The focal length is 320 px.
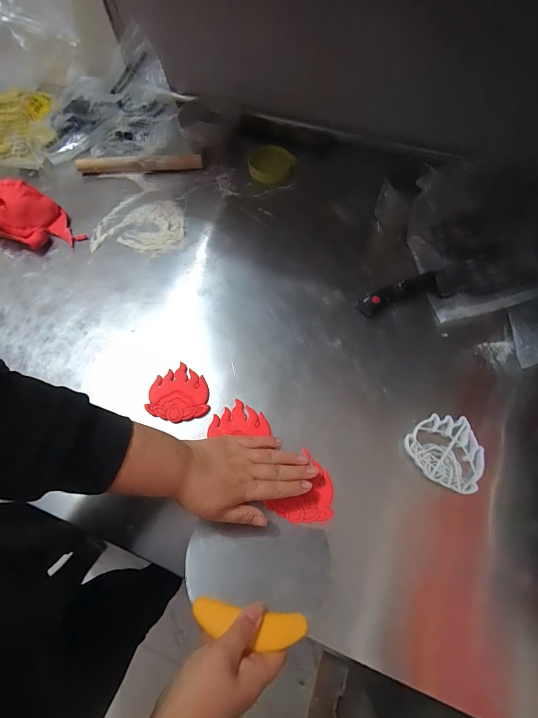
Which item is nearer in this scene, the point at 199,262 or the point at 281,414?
the point at 281,414

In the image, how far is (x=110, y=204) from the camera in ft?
1.93

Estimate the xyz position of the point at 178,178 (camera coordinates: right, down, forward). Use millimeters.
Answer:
(-179, -356, 623)

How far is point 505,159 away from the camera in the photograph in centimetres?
44.0

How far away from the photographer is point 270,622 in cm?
31.4

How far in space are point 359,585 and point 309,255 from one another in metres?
0.75

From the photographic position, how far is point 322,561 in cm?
35.3

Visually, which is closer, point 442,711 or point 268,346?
point 268,346

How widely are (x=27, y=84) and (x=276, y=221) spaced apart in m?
0.74

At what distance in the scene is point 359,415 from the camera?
438mm

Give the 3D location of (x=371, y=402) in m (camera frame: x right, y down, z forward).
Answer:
(0.143, 0.061, 0.442)

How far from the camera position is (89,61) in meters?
0.66

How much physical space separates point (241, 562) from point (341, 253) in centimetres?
48.3

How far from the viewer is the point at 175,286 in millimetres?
517

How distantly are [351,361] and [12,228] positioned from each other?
0.59 m

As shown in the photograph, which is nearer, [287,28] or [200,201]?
[200,201]

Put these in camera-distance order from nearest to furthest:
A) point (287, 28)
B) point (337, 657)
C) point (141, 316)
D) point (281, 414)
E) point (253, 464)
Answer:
point (253, 464), point (281, 414), point (141, 316), point (287, 28), point (337, 657)

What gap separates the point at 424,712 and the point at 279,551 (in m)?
0.87

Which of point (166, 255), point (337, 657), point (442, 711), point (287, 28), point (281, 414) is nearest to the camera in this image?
point (281, 414)

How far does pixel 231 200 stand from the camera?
598 mm

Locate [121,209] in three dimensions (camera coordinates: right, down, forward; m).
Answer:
(-0.273, -0.277, 0.585)

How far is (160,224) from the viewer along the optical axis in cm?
57.1

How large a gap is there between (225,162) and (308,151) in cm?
16.7
